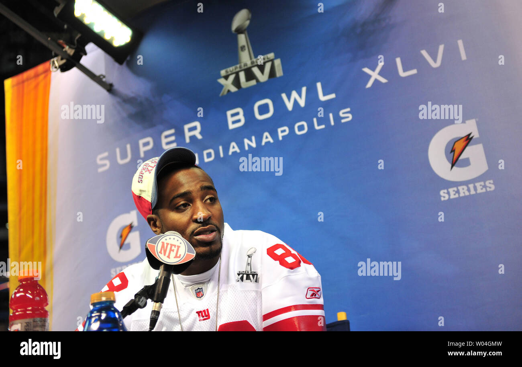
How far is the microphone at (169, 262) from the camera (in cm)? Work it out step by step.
Edges: (150, 238), (153, 329)
Real size across the view ~ 22.2 cm
Size in pixels = sqrt((153 - 150)**2 + (329 - 238)**2) = 91 px
Focal length ~ 460 px
Distance from the camera = focal length * real size / size in pixels = 460 * 22.2 / 91 = 112.2 cm
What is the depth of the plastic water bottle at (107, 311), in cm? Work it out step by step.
Edges: (83, 329), (126, 329)
Real size across the view ~ 10.0 cm
Size in pixels = 126 - 83 = 43 px
Distance from the camera = focal length * real size / size in pixels = 460 * 10.0 / 43 = 107.0 cm
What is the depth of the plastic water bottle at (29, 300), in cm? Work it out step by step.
Edges: (29, 271), (28, 331)
Real size across the view ~ 23.7 cm
Size in pixels = sqrt((29 - 28)**2 + (331 - 271)**2) = 60 px
Distance from the camera = focal length * real size / size in pixels = 460 * 23.7 / 60 = 181.7 cm
